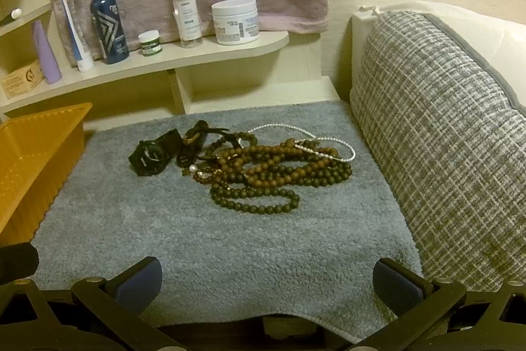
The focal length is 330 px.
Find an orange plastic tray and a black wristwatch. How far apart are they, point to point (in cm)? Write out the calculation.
Orange plastic tray: pixel (4, 192), depth ~ 38.3 cm
Black wristwatch: pixel (152, 156), depth ~ 37.0 cm
Offset in the image plane ~ 27.1 cm
Depth offset = 38.3 - 37.0 = 1.3 cm
Total distance = sqrt(offset in the image plane**2 + depth offset**2) = sqrt(27.1**2 + 1.3**2) = 27.1 cm
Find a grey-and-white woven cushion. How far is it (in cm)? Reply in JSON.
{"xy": [492, 203], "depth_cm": 21.3}
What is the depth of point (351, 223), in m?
0.294
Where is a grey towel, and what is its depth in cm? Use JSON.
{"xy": [230, 265], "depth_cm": 27.5}
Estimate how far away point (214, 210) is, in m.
0.324
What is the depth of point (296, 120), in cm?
43.0
